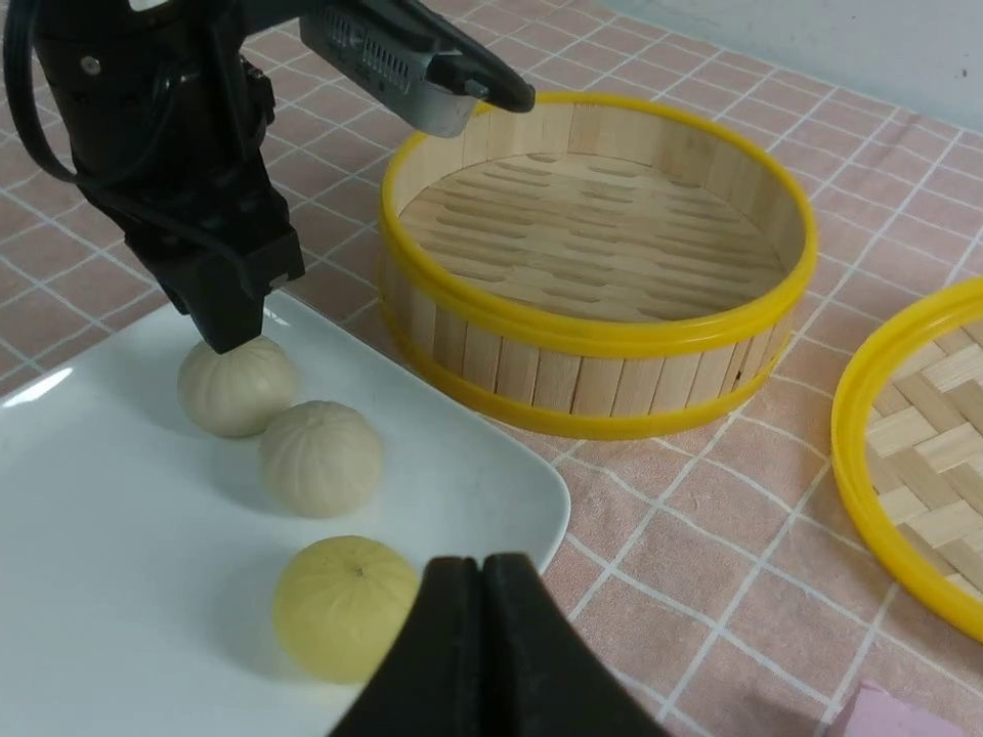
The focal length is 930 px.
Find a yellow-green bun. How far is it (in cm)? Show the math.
Position in the image: (344, 605)
Edge pixels: (303, 669), (374, 540)
Span in pixels = √((374 - 303)² + (669 - 540)²) = 147 px
True span ≈ 5.3 cm
Depth = focal length · true span / span in pixels = 930 · 5.3 / 147 = 33.5 cm
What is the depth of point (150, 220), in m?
0.318
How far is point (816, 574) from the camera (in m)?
0.395
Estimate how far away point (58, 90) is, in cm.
28.2
